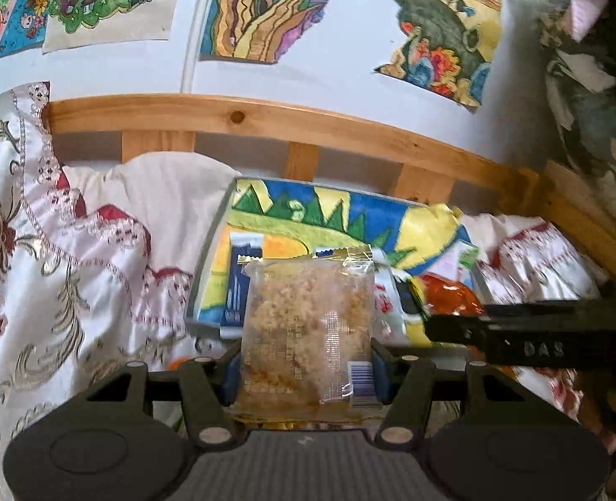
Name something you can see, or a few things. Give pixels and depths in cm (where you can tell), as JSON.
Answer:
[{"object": "satin cloth", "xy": [32, 230]}, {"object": "white wall", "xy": [325, 76], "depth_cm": 45.4}, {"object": "colourful tray", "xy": [346, 213], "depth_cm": 45.6}]

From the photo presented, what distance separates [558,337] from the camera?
0.323 feet

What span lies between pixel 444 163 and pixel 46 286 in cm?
59.9

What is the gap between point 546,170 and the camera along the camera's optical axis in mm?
541

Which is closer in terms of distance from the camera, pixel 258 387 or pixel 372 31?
pixel 258 387

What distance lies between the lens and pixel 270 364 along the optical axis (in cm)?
12.7

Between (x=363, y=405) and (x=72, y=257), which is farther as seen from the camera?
(x=72, y=257)

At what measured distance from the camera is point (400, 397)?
73 millimetres

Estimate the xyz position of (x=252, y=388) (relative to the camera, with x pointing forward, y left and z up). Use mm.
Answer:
(121, 24, -58)

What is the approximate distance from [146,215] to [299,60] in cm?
33.4

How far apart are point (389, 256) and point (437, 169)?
0.667 ft

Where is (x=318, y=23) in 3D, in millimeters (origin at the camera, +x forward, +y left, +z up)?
(402, -17, 367)

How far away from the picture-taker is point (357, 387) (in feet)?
0.39

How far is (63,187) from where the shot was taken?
0.30 metres

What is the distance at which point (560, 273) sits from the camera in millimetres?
371

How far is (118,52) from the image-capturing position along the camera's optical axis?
1.176 ft

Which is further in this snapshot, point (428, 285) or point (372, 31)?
point (372, 31)

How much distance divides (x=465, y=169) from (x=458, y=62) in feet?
0.70
